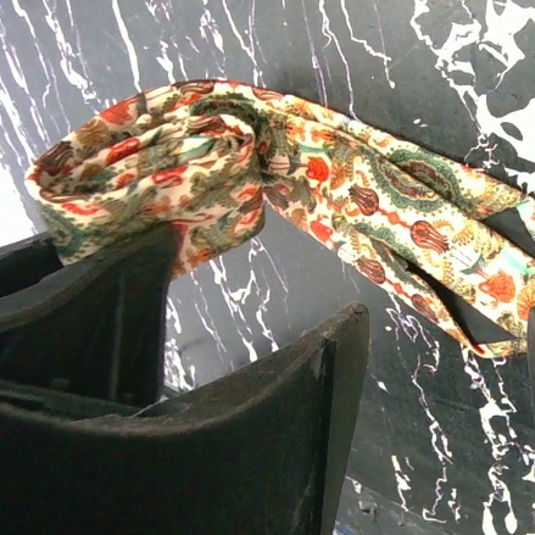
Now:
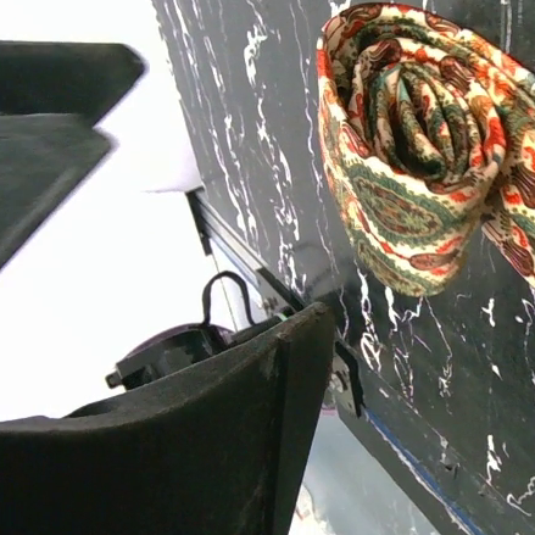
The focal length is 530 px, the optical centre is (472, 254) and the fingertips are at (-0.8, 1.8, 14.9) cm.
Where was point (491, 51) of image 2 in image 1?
[311, 107]
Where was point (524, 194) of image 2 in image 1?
[361, 206]
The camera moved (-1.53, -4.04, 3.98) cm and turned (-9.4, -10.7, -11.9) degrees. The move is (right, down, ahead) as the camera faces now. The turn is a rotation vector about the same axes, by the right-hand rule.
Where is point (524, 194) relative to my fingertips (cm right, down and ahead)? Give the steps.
Same point in image 1: (361, 206)
Lens distortion: small
Without the rotation = (361, 206) rotated by (9.4, 10.7, 11.9) degrees = (481, 106)
Shift in y = 106 - 194 = -88 px
Pixels from centre = 106 - 254 = -148 px
Depth = (focal length * move down - pixels from centre * move ahead) / shift = (530 * (-4.04) - (-148) * 3.98) / (-88) = (-2141.2 - (-589.04)) / (-88) = -1552.16 / (-88) = 17.6 cm
Right of the camera = (x - centre x) * depth / focal length = (524 - 472) * 17.6 / 530 = 1.7 cm
Down from the camera = (y - centre y) * depth / focal length = (194 - 254) * 17.6 / 530 = -2.0 cm
From the fingertips = (right, down, depth) - fingertips = (1.7, -2.0, 17.6) - (-0.8, 1.8, 14.9) = (2.5, -3.8, 2.7) cm
Between the fingers? no
